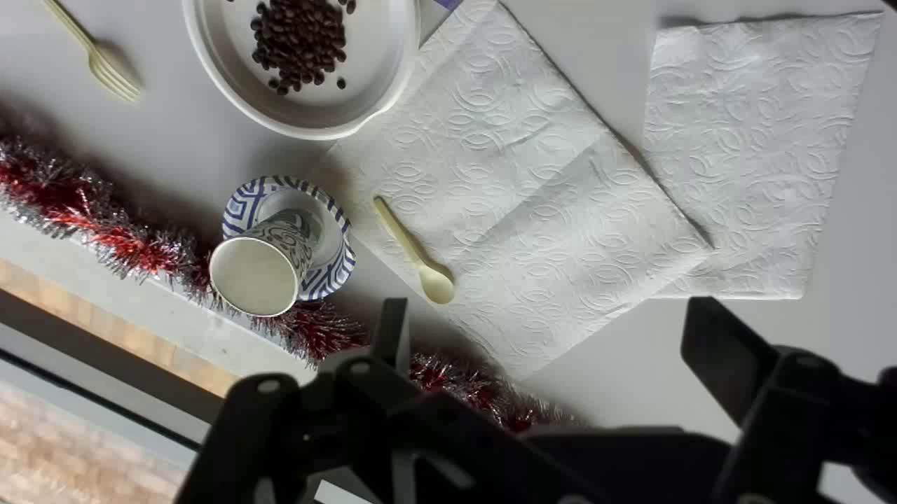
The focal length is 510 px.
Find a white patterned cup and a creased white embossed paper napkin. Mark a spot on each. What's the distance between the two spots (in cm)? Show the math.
White patterned cup: pixel (260, 263), depth: about 48.9 cm
Creased white embossed paper napkin: pixel (755, 82), depth: about 46.7 cm
Offset in the image plane: about 48.6 cm
Depth offset = 48.9 - 46.7 = 2.2 cm
Distance = sqrt(offset in the image plane^2 + depth offset^2) = sqrt(48.6^2 + 2.2^2) = 48.6 cm
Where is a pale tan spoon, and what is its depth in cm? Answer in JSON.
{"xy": [434, 274], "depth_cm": 58.9}
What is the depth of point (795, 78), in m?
0.461
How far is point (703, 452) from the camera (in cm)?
9.1
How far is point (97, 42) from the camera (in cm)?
52.5
